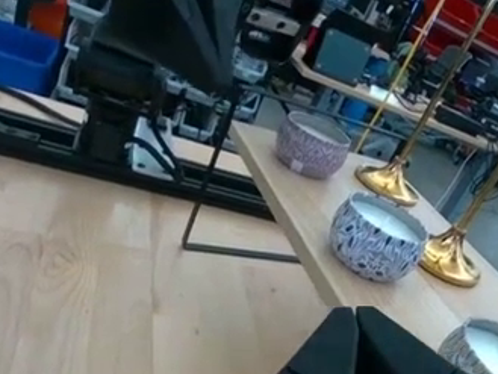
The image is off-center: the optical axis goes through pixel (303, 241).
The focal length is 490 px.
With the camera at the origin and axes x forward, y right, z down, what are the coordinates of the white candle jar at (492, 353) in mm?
(226, 87, 52)

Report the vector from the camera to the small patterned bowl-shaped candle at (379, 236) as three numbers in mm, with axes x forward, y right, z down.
(289, 44, -3)

